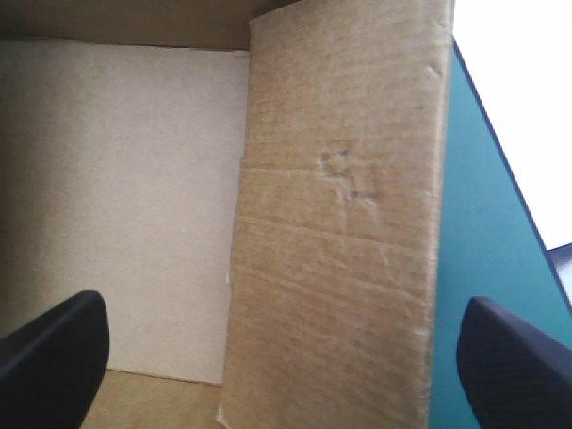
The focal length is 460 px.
The separation between the fingertips and the teal-green cover seen at [493, 255] measures four inches.
